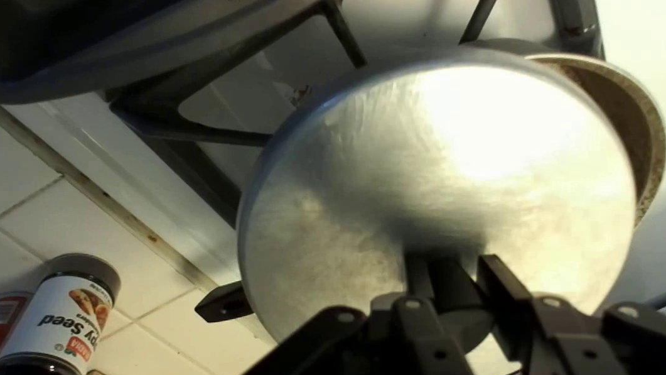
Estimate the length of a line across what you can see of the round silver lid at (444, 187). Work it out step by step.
True size ≈ 13.5 cm
Opposite edges: (241, 206), (630, 170)
Size in pixels = √((630 - 241)² + (206 - 170)²) = 391 px
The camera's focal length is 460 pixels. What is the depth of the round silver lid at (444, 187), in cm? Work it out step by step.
Distance = focal length × true size / size in pixels = 460 × 13.5 / 391 = 15.9 cm
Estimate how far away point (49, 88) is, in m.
0.174
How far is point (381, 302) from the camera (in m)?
0.165
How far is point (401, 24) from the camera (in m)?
0.270
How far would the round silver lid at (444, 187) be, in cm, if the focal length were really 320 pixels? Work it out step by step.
Distance = focal length × true size / size in pixels = 320 × 13.5 / 391 = 11.0 cm
